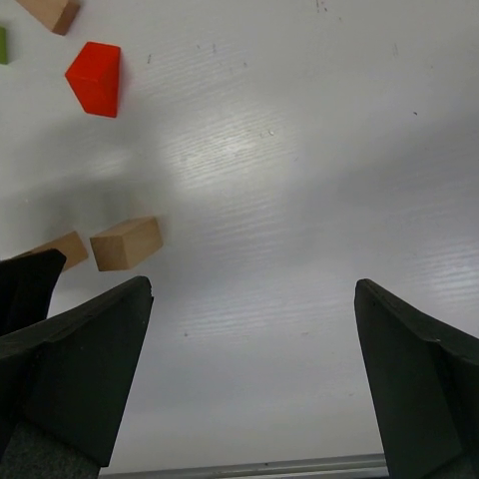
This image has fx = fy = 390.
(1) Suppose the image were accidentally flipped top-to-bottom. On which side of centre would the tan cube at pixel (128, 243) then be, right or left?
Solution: left
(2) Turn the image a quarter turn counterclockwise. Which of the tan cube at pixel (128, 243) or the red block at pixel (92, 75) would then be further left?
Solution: the red block
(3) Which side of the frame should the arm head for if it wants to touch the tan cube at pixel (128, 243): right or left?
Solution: left
